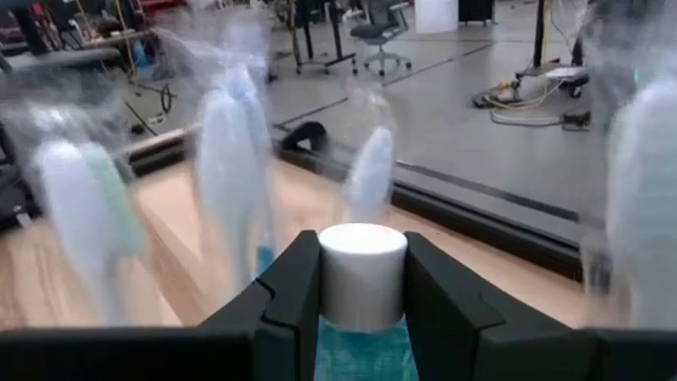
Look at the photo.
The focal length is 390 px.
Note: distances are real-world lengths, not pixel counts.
Any idea how far the spot at column 414, row 80 is from the spot at column 297, row 53?
Answer:
1.90 meters
So how far is the spot at column 328, row 294 from the spot at column 62, row 176?
Answer:
0.07 meters
what is distance of the spot at column 414, row 80 to the camera
Answer:
4.23 meters
Estimate how far from the lens the spot at column 557, row 157 is.
Answer:
2.33 meters
What distance separates the spot at column 570, row 159 from the spot at column 77, row 180?
Answer:
2.60 meters
